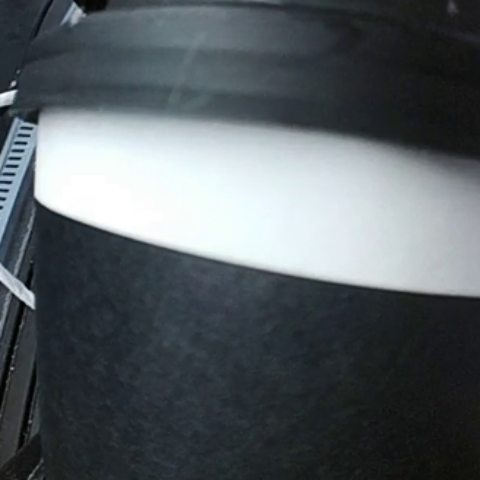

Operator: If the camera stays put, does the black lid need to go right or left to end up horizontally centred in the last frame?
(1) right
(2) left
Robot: (2)
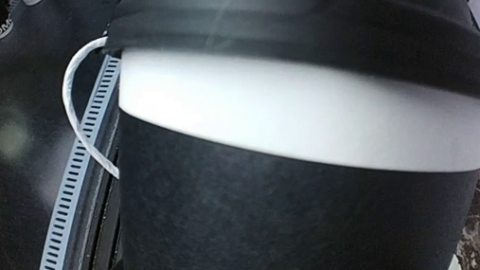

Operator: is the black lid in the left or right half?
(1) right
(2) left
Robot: (1)
